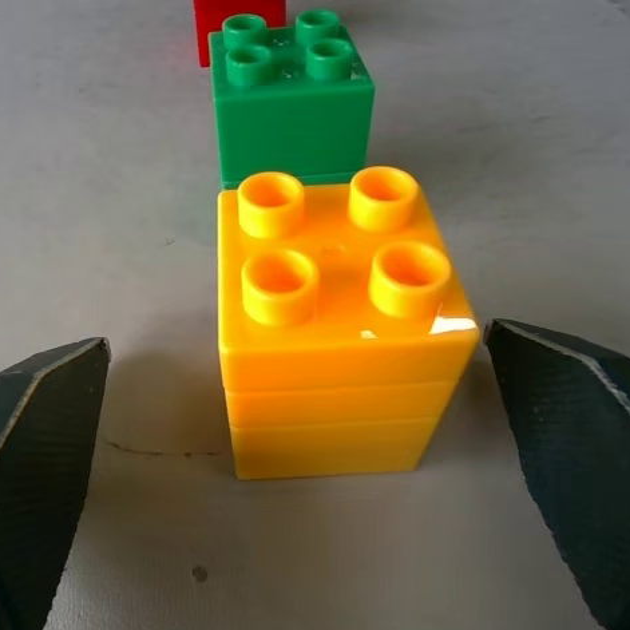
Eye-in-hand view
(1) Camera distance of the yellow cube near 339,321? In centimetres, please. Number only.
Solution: 6.8
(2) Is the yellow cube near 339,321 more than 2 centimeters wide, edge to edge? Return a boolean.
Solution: true
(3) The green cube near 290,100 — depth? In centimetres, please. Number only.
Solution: 10.4
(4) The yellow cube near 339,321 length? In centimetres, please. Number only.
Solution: 4.7
